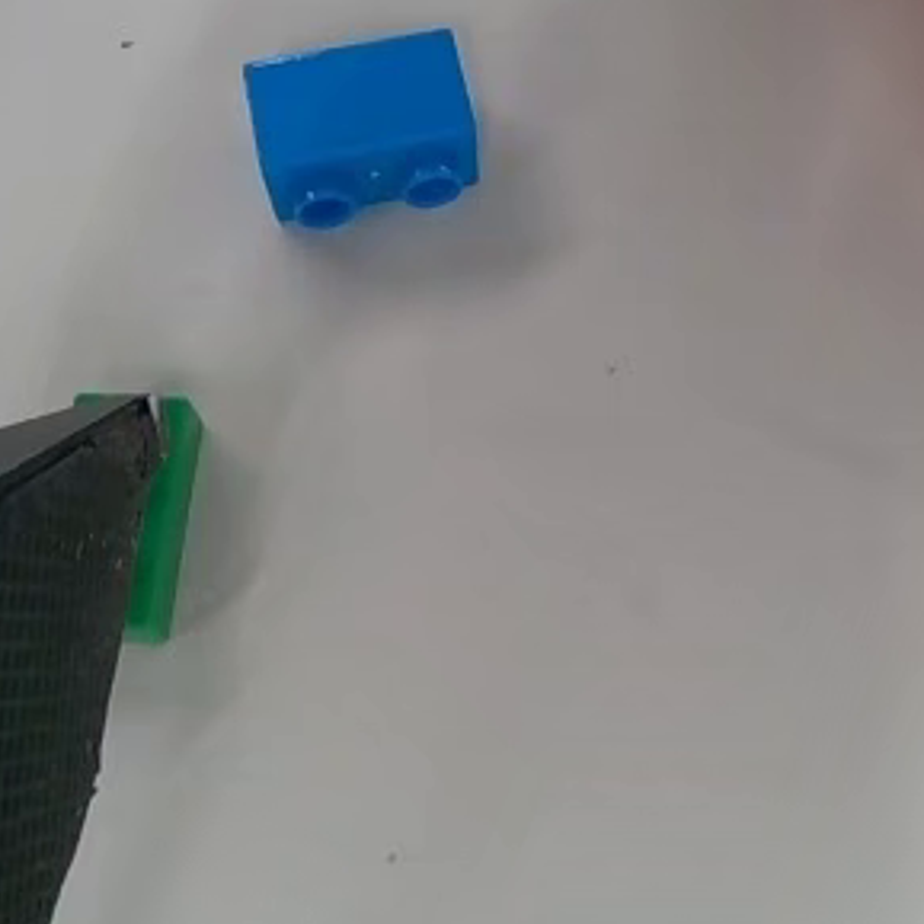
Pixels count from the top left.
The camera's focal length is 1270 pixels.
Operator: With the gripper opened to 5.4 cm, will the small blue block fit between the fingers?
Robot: yes
